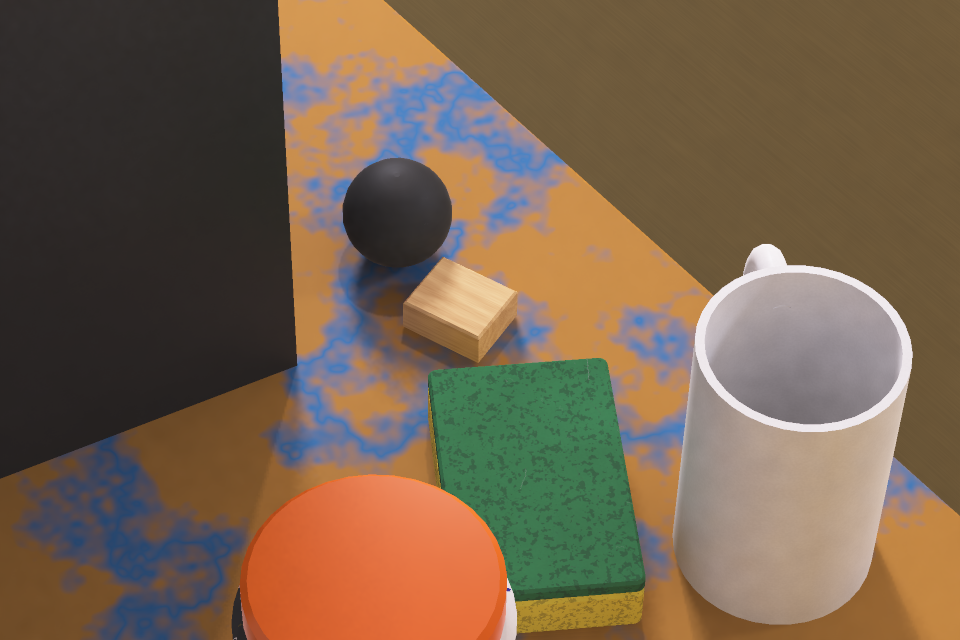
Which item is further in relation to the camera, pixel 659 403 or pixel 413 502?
pixel 659 403

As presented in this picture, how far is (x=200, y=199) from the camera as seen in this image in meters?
0.918

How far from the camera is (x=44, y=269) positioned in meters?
0.906

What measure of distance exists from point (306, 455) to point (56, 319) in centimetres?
10.6

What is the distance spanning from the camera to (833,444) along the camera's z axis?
864 millimetres

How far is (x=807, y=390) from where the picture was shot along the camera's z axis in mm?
943

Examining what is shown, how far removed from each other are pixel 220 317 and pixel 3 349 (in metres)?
0.080

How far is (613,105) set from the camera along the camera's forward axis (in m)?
1.533

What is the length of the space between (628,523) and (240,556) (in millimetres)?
131

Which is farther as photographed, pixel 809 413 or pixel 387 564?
pixel 809 413

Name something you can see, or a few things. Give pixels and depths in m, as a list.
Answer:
- block (460, 309): 1.004 m
- mug (779, 482): 0.878 m

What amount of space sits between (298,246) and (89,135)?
0.180 metres

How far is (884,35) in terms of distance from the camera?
1302 mm

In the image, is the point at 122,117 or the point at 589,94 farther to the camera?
the point at 589,94

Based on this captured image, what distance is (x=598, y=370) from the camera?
3.192ft

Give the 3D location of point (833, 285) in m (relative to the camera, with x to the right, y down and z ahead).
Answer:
(0.112, -0.011, 0.901)

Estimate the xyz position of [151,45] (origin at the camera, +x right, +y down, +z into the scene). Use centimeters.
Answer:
(-10.0, -8.3, 85.8)

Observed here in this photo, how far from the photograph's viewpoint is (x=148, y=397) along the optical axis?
0.978 m
